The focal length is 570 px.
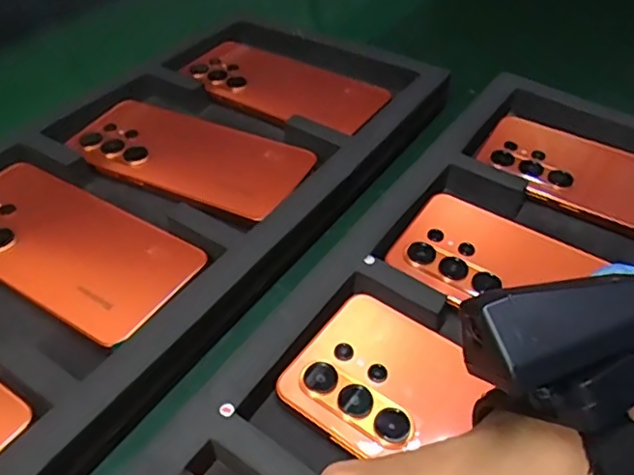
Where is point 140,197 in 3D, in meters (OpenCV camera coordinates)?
(-0.115, -0.026, 0.372)

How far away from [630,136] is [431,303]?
219 mm

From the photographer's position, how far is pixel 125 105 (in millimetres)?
431

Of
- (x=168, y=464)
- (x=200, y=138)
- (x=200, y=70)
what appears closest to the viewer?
(x=168, y=464)

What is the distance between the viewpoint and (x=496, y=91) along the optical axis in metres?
0.428

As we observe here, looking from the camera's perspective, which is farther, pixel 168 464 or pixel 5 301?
pixel 5 301

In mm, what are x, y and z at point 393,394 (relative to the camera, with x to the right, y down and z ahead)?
(37, 75, 273)

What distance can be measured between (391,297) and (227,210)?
0.390ft

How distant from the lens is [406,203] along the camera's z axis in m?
0.359

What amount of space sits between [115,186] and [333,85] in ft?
0.625

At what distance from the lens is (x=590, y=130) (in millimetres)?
414

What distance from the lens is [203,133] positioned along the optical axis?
0.415 metres

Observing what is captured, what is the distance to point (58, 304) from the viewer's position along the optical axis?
30.4 cm

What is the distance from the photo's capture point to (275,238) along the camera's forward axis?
32.7 cm

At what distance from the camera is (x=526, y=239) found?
0.350 m

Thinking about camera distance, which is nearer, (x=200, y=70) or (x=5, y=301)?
(x=5, y=301)

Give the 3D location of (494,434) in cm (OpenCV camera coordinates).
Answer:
(6.3, 7.0, 20.3)

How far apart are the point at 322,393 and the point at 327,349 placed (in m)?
0.024

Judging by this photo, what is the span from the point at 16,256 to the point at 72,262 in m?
0.033

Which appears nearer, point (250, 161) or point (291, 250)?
point (291, 250)

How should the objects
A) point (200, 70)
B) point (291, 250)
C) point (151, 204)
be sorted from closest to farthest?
point (291, 250), point (151, 204), point (200, 70)

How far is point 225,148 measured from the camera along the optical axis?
40.5 centimetres
